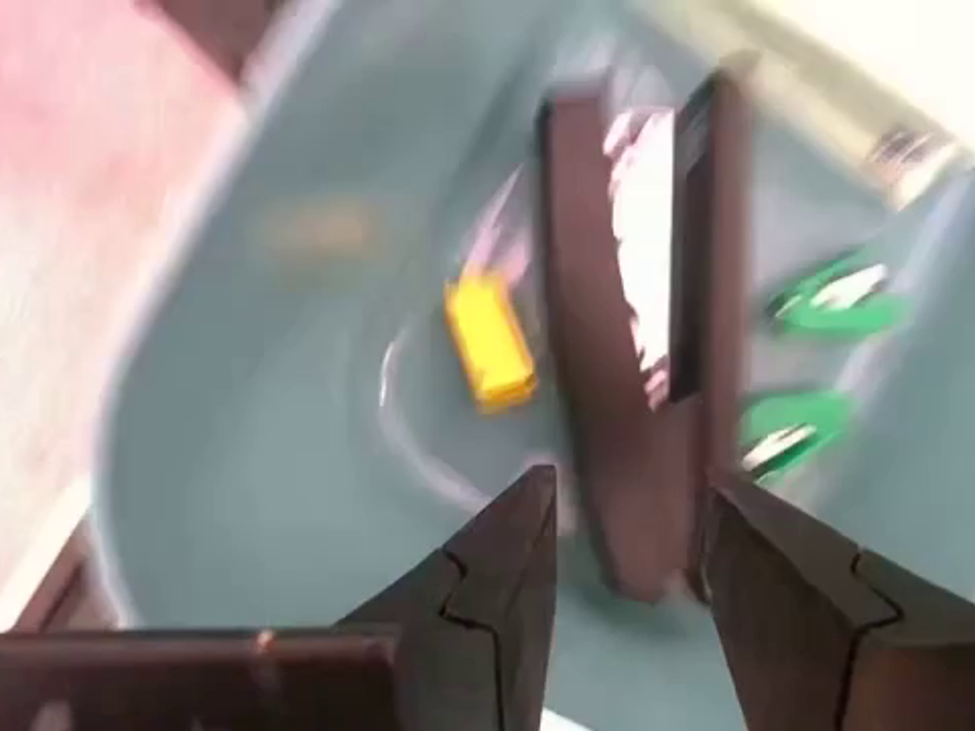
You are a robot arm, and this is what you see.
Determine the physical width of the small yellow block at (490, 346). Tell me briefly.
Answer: 18mm wide.
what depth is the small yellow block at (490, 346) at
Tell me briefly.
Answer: Looks like 183mm.
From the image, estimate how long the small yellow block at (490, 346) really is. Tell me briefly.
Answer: Probably 38mm.
